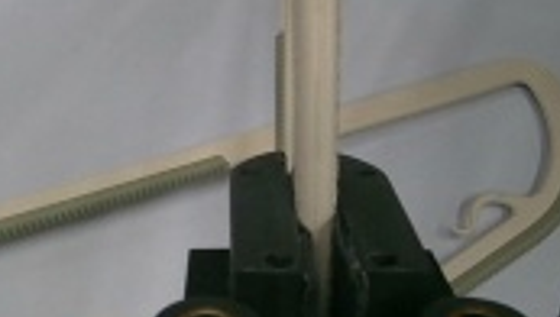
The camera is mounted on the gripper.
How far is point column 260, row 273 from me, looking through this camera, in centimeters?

7.9cm

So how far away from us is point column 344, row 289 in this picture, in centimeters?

8.5cm

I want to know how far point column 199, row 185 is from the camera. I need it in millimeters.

241mm

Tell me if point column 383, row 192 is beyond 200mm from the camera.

No

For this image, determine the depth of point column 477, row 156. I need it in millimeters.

262mm

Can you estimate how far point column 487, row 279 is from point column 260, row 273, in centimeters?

17.1cm

